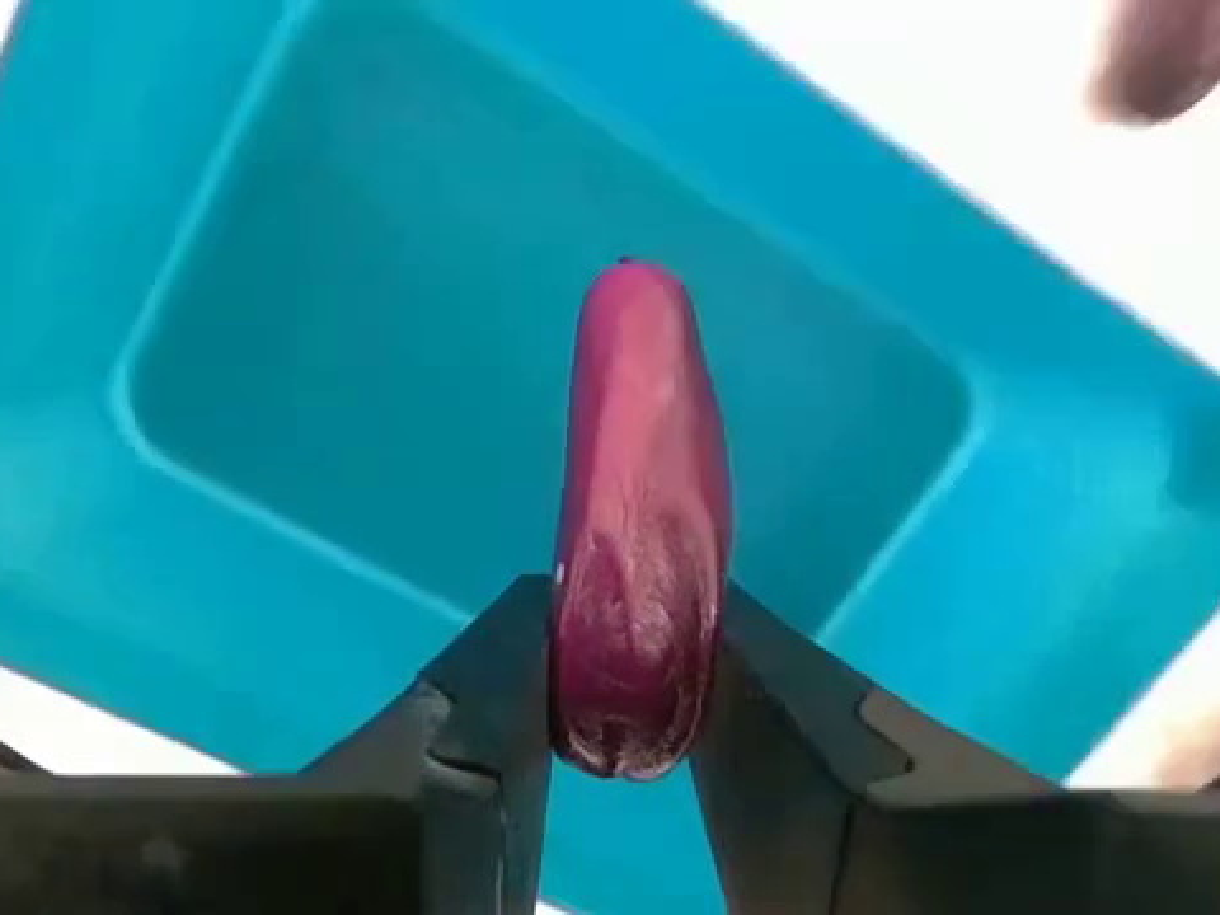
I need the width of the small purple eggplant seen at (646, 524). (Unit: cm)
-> 1.9 cm
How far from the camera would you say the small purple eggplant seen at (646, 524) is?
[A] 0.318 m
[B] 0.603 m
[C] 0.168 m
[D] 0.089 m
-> D
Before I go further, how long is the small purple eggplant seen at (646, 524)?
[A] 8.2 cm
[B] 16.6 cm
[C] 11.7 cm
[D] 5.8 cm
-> D
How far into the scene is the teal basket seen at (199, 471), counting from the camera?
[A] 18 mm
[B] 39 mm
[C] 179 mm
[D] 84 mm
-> C
